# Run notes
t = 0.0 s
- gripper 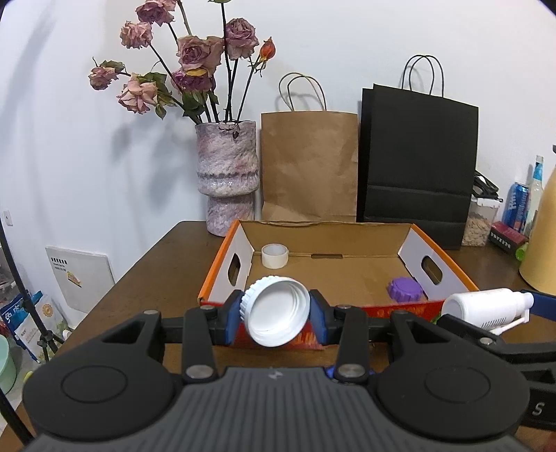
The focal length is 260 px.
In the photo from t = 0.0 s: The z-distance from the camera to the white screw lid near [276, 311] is 0.137 meters.
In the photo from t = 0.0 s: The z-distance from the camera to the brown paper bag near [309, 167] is 0.517 meters.
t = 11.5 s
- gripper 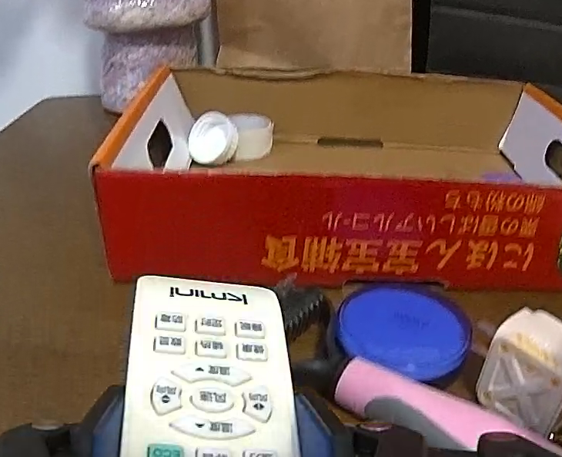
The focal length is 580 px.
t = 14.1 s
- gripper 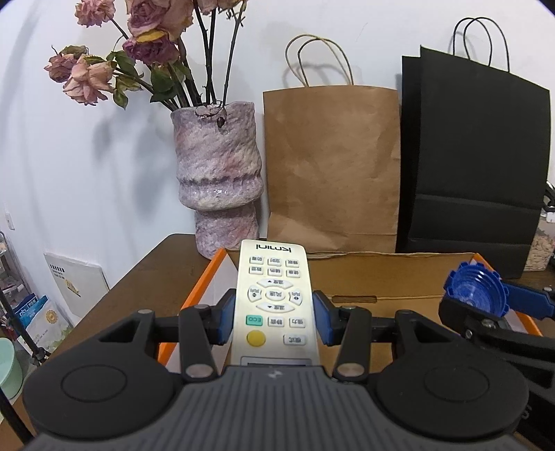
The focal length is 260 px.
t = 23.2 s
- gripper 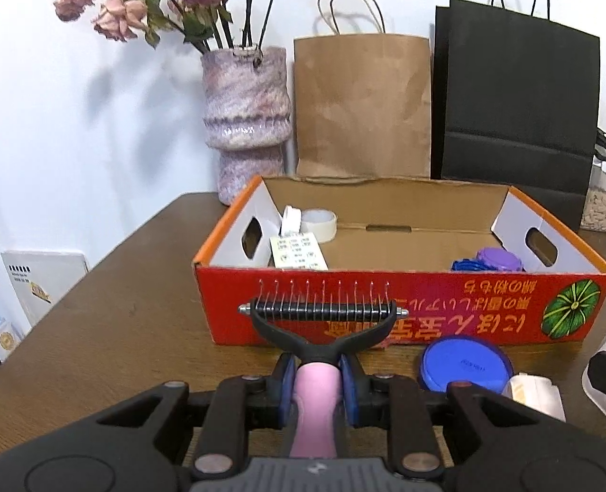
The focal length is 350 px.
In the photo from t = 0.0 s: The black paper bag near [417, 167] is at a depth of 0.448 meters.
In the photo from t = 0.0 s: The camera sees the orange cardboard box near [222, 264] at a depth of 0.326 meters.
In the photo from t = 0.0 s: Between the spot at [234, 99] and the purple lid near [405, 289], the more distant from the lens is the spot at [234, 99].
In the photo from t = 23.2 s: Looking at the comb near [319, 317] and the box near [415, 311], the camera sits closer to the comb.
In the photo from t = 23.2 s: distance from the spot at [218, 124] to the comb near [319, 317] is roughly 0.378 meters
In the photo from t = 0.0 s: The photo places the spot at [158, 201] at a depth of 0.659 meters.
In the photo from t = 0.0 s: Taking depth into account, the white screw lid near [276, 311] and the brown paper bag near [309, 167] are 0.424 meters apart.
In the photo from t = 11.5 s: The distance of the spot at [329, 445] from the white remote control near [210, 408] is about 0.040 meters.
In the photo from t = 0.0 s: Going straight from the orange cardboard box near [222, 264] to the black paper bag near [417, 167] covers 0.405 meters.
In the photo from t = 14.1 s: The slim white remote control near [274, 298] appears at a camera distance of 0.139 meters.
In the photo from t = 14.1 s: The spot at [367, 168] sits 0.340 meters from the camera.
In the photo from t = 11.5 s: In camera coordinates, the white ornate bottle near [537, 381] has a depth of 0.214 meters.
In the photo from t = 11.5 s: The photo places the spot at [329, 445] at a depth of 0.108 meters.
